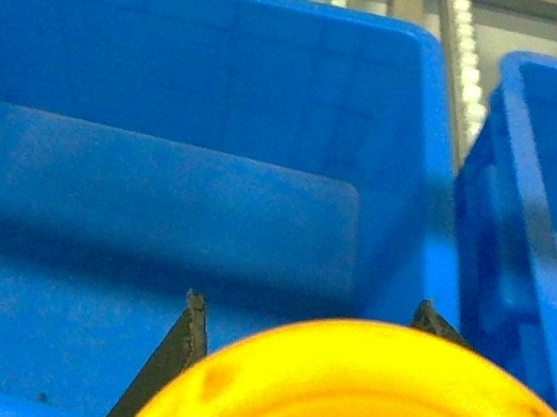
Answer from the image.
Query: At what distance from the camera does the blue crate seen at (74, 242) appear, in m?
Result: 0.446 metres
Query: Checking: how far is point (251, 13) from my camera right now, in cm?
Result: 41.1 centimetres
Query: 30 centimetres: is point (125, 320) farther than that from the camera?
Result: yes
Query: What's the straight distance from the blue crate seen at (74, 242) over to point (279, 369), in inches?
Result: 16.0 inches
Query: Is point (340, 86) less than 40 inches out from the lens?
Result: yes
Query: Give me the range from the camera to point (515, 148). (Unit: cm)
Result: 34.6 centimetres
